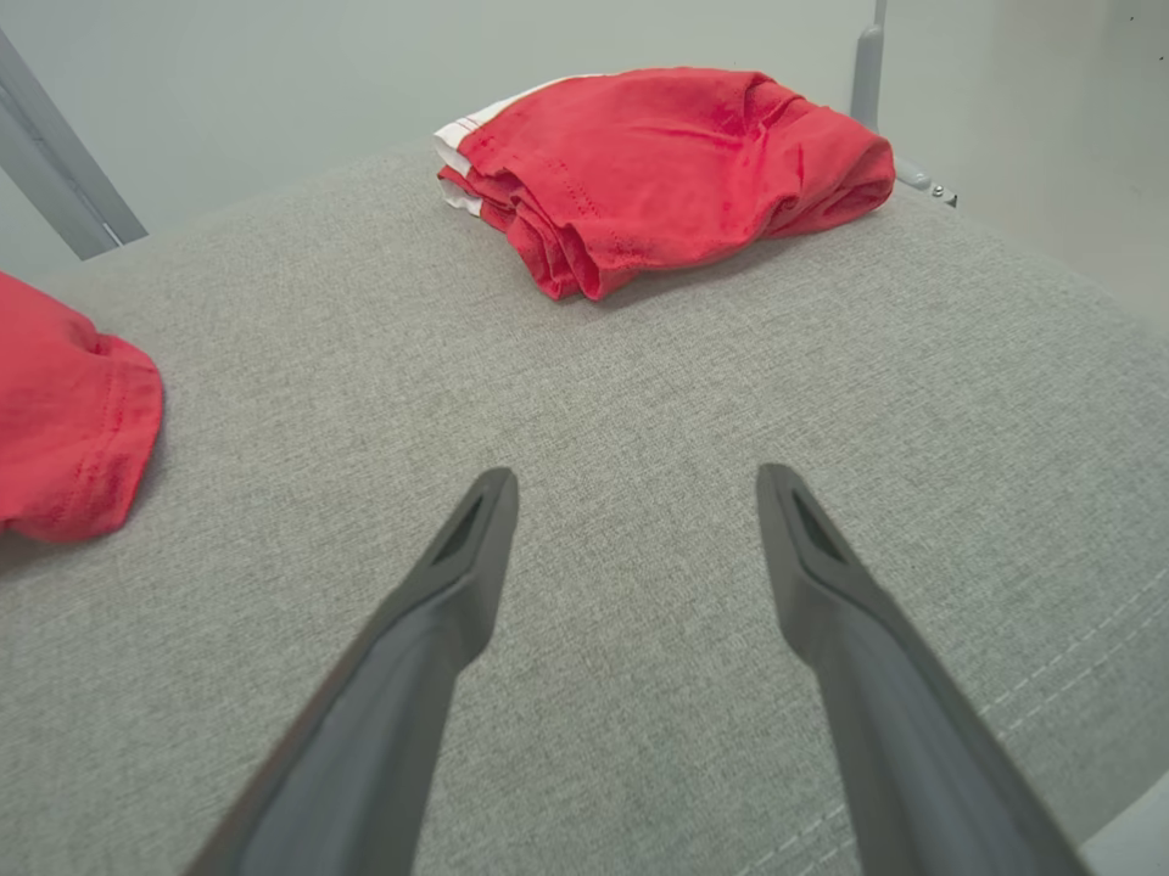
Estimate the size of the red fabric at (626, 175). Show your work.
Real span ≈ 16.5 cm
Endpoints: (485, 218), (835, 112)
Span in the image = sqrt((835 - 485)^2 + (218 - 112)^2) = 366 px
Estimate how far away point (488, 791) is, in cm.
14.0
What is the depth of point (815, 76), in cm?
86.4
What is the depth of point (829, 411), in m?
0.194
